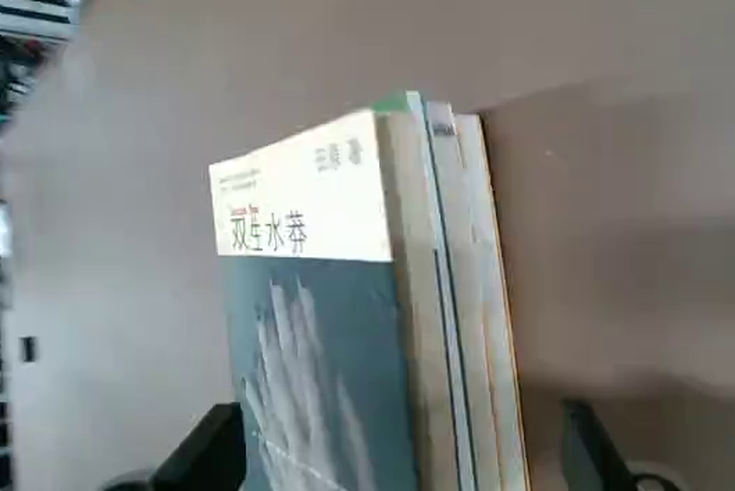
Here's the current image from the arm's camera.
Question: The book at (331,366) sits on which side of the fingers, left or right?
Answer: Left.

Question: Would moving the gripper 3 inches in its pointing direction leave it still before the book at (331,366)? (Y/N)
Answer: N.

